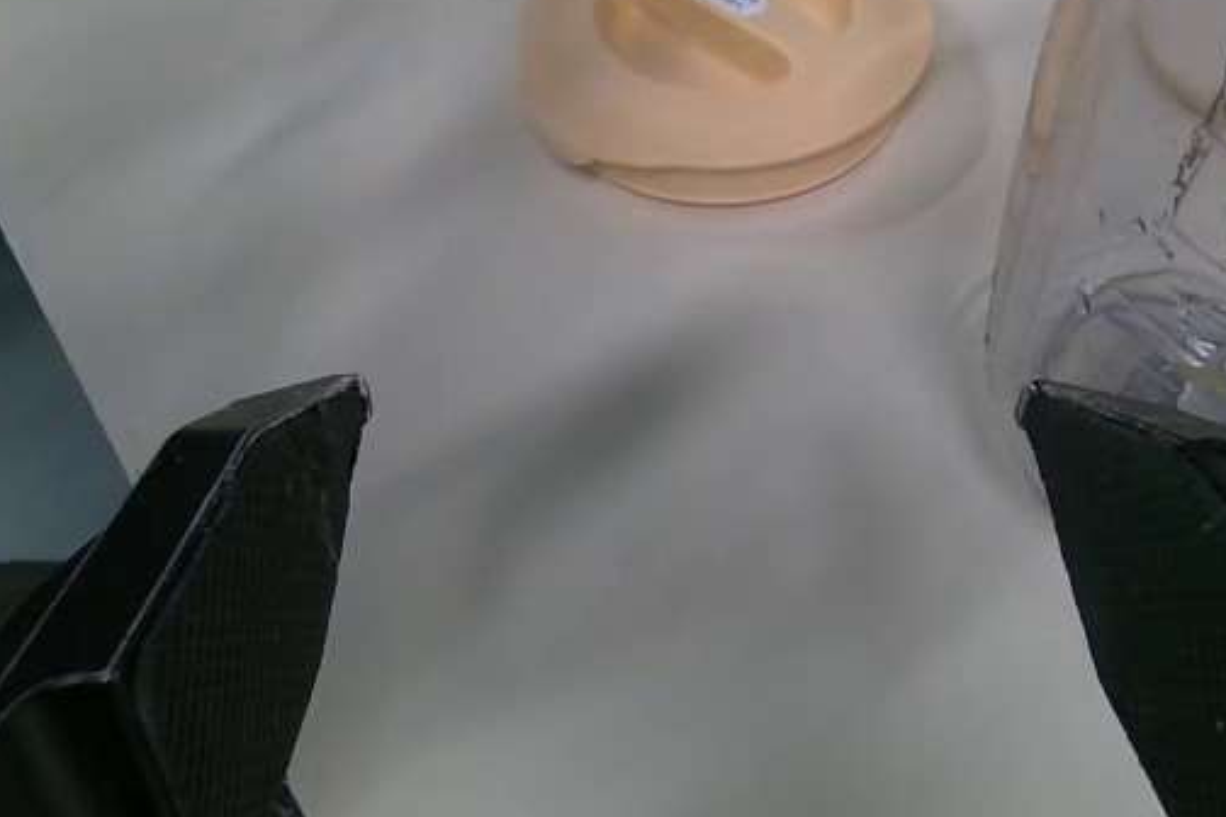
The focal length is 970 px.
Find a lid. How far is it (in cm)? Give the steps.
Position in the image: (726, 49)
Endpoints: (524, 49), (930, 49)
Size in the image = 930 − 524 = 406 px
Actual size ≈ 12.4 cm
Depth = focal length × actual size ÷ size in the image = 970 × 12.4 ÷ 406 = 29.6 cm
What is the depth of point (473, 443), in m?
0.242
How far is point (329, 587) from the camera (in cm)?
8.9
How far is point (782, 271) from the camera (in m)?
0.263
